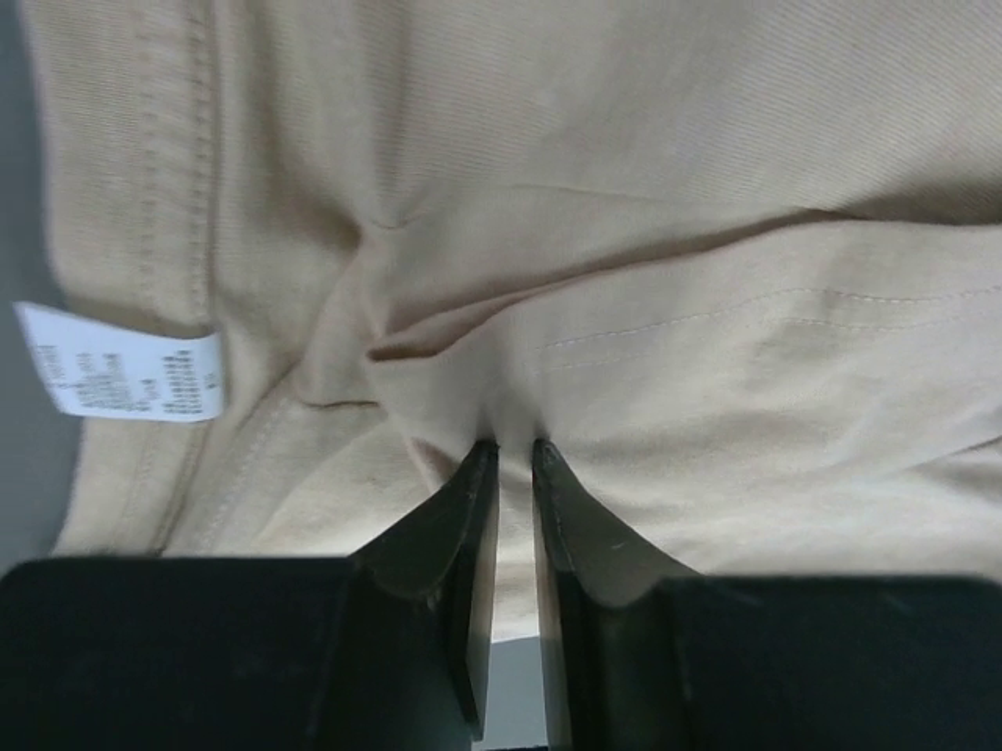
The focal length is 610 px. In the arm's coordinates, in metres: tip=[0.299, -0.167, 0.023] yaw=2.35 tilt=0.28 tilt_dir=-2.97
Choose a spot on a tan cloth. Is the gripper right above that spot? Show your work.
Tan cloth: at (677, 238)
Spot straight below the gripper: (512, 455)
Error right in the image ≈ 0.032 m
Error up in the image ≈ 0.055 m
Image right, in the arm's axes = (cos(yaw), sin(yaw)) = (cos(2.35), sin(2.35)) = (-0.703, 0.711)
Image up, in the arm's axes = (-sin(yaw), cos(yaw)) = (-0.711, -0.703)
Move = error right × image right + error up × image up = 0.032 × (-0.703, 0.711) + 0.055 × (-0.711, -0.703) = (-0.062, -0.016) m
Target = tip + move = (0.299, -0.167) + (-0.062, -0.016) = (0.237, -0.183) m
Length of the move = √((-0.062)² + (-0.016)²) = 0.064 m
Lined up (within 0.02 m)? 0.064 ≥ 0.02, so no
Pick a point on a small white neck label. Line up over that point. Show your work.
Small white neck label: at (99, 368)
Spot straight below the gripper: (512, 455)
Error right in the image ≈ -0.079 m
Error up in the image ≈ 0.039 m
Image right, in the arm's axes = (cos(yaw), sin(yaw)) = (cos(2.35), sin(2.35)) = (-0.703, 0.711)
Image up, in the arm's axes = (-sin(yaw), cos(yaw)) = (-0.711, -0.703)
Move = error right × image right + error up × image up = -0.079 × (-0.703, 0.711) + 0.039 × (-0.711, -0.703) = (0.028, -0.084) m
Target = tip + move = (0.299, -0.167) + (0.028, -0.084) = (0.327, -0.251) m
Length of the move = √(0.028² + (-0.084)²) = 0.089 m
Already lined up (within 0.02 m)? 0.089 ≥ 0.02, so no
